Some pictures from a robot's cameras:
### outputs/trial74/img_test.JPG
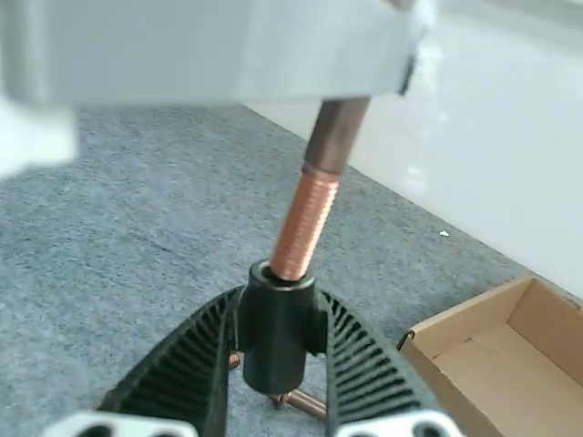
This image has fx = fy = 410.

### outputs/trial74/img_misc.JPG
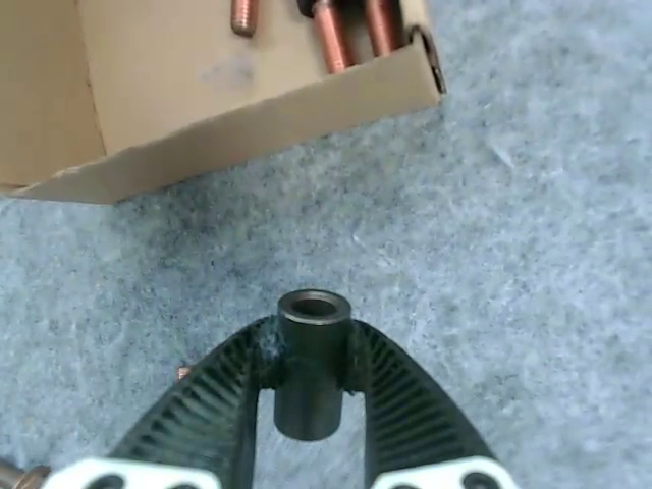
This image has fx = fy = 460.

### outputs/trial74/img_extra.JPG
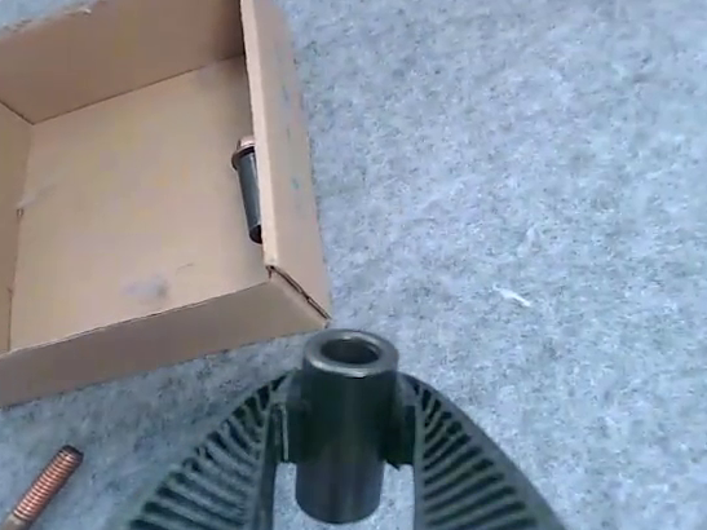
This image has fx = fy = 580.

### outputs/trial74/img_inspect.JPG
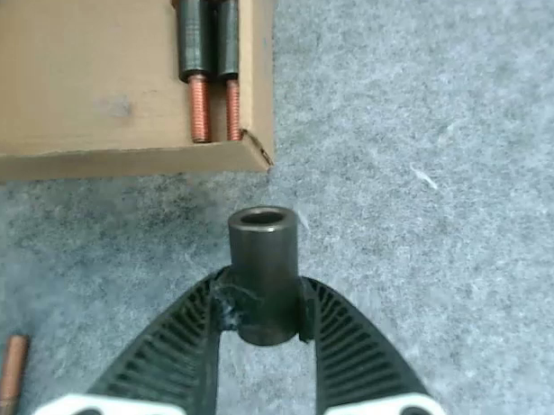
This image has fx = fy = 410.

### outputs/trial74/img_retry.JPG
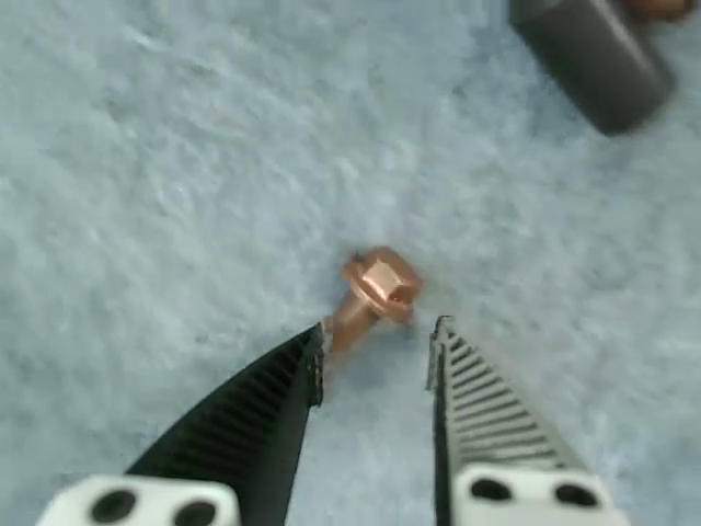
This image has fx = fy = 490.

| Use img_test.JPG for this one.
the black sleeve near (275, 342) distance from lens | 11.2 cm. |
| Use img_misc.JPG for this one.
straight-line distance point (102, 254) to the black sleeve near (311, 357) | 13.9 cm. |
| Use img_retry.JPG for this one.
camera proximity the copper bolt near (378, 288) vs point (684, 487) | The copper bolt near (378, 288). |
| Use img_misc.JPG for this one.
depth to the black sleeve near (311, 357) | 11.0 cm. |
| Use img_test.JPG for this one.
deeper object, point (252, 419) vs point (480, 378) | Point (480, 378). |
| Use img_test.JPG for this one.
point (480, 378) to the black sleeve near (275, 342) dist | 23.4 cm. |
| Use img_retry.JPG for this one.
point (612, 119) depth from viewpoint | 10.5 cm. |
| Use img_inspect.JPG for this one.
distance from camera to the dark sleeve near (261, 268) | 10.4 cm. |
